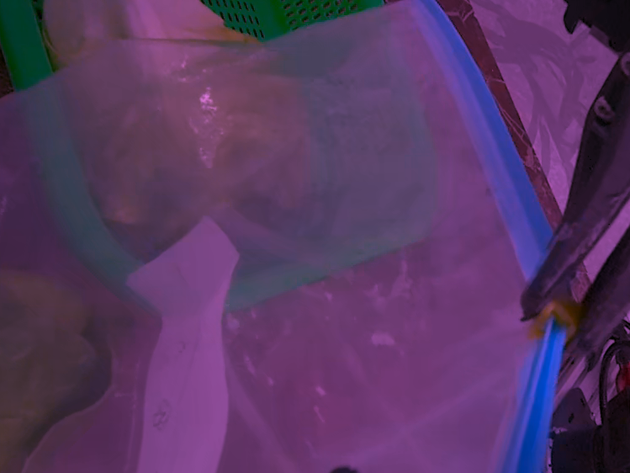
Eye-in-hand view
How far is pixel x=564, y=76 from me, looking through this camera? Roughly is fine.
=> 0.76 m
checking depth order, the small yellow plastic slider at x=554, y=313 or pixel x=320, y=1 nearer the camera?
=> the small yellow plastic slider at x=554, y=313
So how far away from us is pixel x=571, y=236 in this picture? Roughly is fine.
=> 0.11 m
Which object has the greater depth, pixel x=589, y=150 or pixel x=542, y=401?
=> pixel x=589, y=150
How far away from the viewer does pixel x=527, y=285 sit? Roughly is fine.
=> 0.12 m
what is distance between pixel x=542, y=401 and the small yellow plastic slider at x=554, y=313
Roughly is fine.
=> 0.02 m
